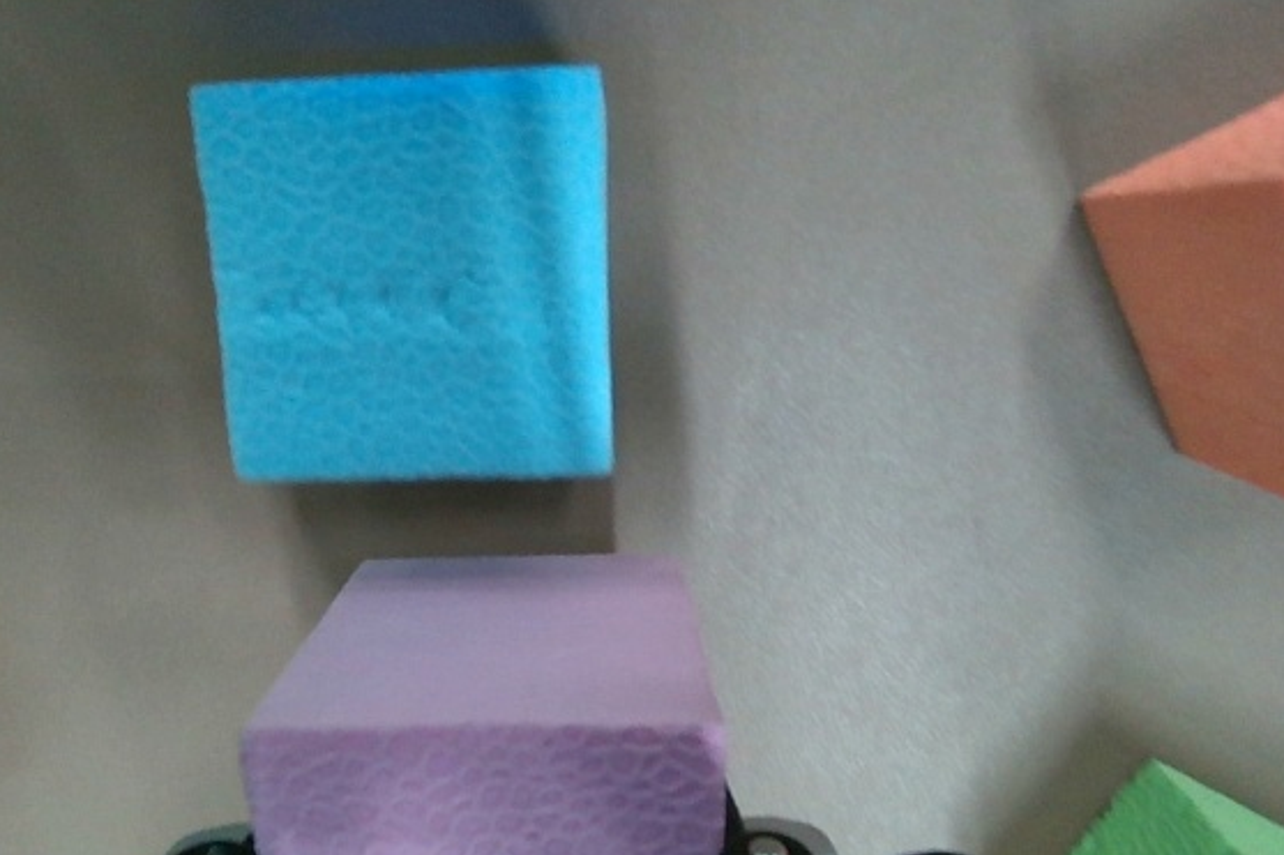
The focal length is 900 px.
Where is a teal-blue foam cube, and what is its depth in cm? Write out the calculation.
Location: (409, 222)
Edge pixels: (396, 77), (413, 478)
Apparent span = sqrt((413 - 396)**2 + (478 - 77)**2) = 401 px
True span ~ 6.1 cm
Depth = focal length * true span / apparent span = 900 * 6.1 / 401 = 13.7 cm
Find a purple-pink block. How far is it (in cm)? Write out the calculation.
Location: (485, 752)
Edge pixels: (245, 772), (722, 772)
Apparent span = 722 - 245 = 477 px
True span ~ 5.6 cm
Depth = focal length * true span / apparent span = 900 * 5.6 / 477 = 10.6 cm
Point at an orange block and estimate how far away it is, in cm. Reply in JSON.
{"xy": [1202, 227], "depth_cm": 14.5}
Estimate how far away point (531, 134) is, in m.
0.13
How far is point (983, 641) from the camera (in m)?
0.20
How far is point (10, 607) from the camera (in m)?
0.21
